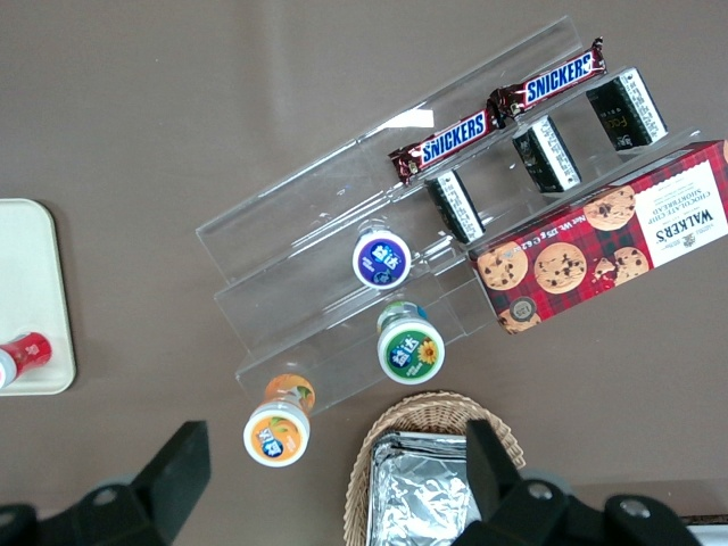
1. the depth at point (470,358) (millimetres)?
607mm.
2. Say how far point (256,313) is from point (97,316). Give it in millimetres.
approx 209mm
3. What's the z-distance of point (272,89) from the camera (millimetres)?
Maybe 547mm.
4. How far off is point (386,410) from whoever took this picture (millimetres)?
It's about 619mm away.
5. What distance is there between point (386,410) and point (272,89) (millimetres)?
It's about 440mm.
